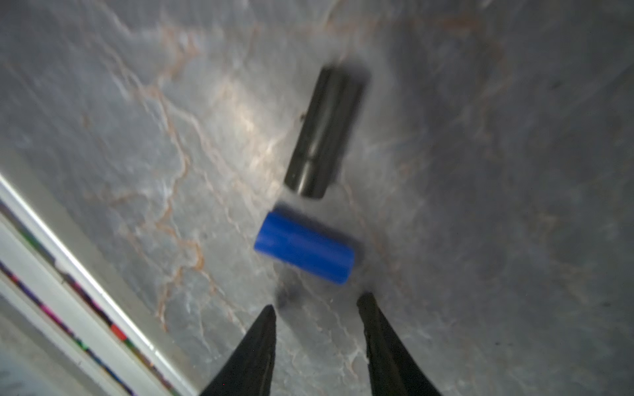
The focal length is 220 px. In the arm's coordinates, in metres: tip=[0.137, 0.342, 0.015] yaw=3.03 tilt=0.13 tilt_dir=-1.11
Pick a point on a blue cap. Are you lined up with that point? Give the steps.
Blue cap: at (287, 241)
Where the gripper would land: (319, 307)
Gap right in the image ~ -0.010 m
Gap up in the image ~ 0.037 m
Image right, in the arm's axes = (cos(yaw), sin(yaw)) = (cos(3.03), sin(3.03)) = (-0.994, 0.111)
Image up, in the arm's axes = (-sin(yaw), cos(yaw)) = (-0.111, -0.994)
Move = gap right * image right + gap up * image up = -0.010 * (-0.994, 0.111) + 0.037 * (-0.111, -0.994) = (0.006, -0.038) m
Goal = tip + move = (0.137, 0.342) + (0.006, -0.038) = (0.143, 0.304) m
Distance to move = sqrt(0.006**2 + (-0.038)**2) = 0.038 m
Lined up (within 0.02 m)? 0.038 >= 0.02, so no
